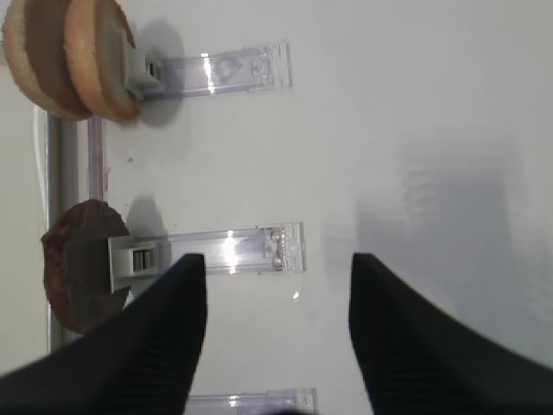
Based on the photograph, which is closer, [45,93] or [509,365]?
[509,365]

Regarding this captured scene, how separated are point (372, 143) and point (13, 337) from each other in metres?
0.340

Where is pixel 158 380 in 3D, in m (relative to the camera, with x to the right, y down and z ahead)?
(-0.022, 0.034, 0.078)

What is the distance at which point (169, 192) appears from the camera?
0.351 meters

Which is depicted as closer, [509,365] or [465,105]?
[509,365]

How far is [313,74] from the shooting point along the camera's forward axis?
0.340 metres

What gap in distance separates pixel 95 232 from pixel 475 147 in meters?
0.282

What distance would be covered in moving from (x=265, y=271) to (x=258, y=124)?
0.390ft

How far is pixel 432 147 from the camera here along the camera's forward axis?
1.057 feet

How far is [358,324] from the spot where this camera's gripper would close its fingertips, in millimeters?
26

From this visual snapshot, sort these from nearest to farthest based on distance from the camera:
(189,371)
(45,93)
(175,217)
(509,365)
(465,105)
(509,365), (189,371), (45,93), (465,105), (175,217)

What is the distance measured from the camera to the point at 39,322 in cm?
35.8

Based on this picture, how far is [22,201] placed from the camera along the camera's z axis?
368 millimetres

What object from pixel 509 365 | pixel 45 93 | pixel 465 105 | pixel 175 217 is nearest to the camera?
pixel 509 365

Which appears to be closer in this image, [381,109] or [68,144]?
[381,109]

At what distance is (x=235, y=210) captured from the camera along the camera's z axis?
34.2 cm

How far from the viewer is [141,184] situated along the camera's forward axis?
1.165 feet

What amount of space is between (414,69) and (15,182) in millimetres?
347

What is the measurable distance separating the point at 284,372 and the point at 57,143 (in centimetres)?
26.5

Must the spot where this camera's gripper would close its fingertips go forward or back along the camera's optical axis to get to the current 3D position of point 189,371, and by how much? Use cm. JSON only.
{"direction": "back", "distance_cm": 1.8}

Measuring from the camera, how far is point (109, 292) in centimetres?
30.6

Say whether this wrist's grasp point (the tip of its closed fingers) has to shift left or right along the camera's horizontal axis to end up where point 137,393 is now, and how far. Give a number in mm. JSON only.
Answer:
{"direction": "left", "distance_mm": 21}

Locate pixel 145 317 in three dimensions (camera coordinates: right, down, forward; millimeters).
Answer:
(-26, 24, 83)

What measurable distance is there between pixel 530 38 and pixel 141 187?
0.324 metres

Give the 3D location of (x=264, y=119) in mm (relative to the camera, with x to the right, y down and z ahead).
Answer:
(-12, -61, 343)

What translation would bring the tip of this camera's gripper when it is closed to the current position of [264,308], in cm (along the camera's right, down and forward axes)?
(-1.1, 6.5, 21.1)

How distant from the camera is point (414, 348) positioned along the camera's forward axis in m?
0.073
